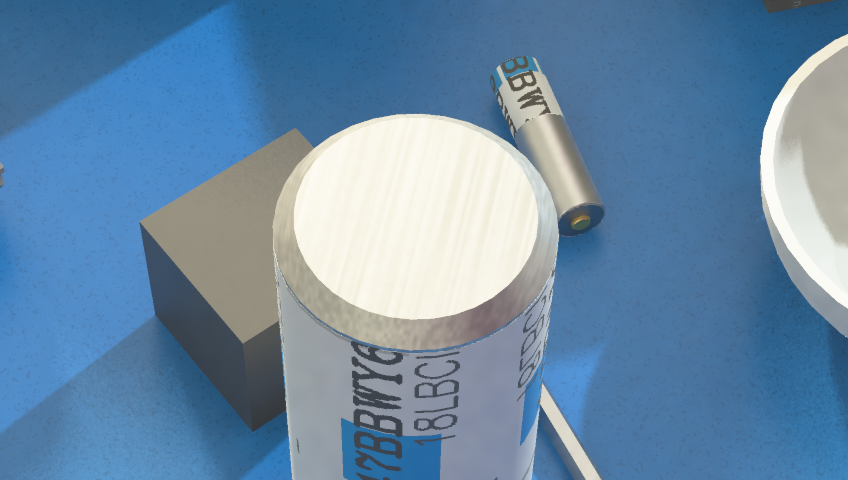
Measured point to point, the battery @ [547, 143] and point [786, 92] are 0.063 m apart.
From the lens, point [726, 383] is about 0.537 m away.
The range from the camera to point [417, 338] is 0.390 m.
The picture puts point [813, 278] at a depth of 0.506 m.
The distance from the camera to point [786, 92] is 0.536 m.
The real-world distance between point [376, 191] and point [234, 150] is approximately 0.176 m.
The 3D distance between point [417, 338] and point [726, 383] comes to 0.167 m.
